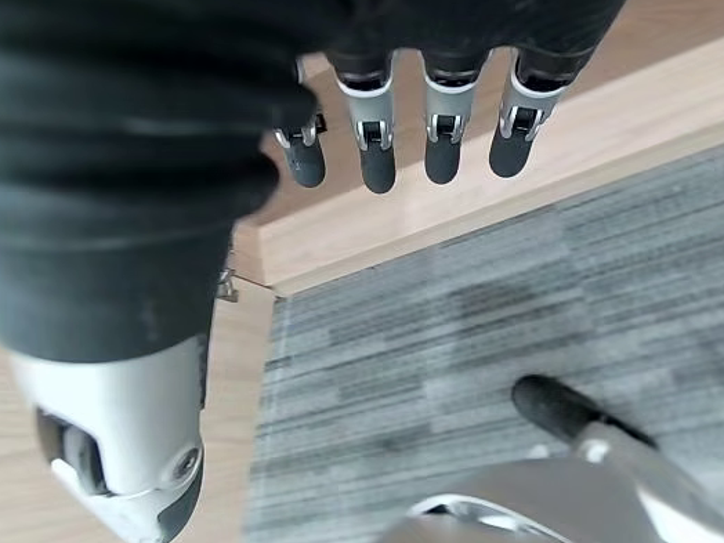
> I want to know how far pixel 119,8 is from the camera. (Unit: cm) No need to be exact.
4 cm
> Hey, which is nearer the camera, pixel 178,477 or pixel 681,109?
Pixel 178,477
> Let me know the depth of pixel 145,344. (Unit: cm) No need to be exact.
7 cm
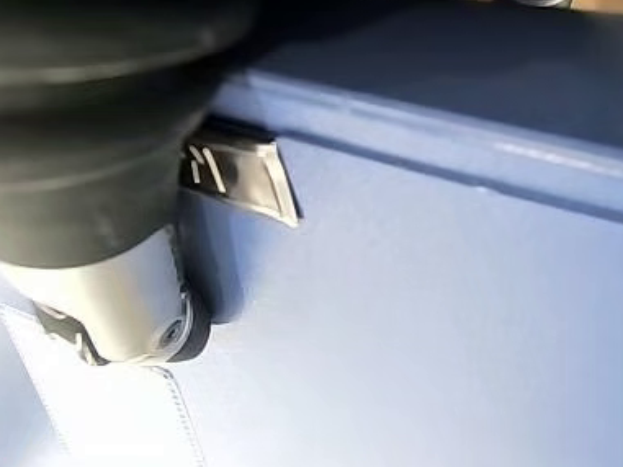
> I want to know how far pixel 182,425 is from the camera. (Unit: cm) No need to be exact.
13 cm
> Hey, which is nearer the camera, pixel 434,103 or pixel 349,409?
Pixel 434,103
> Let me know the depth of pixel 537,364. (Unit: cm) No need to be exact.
8 cm
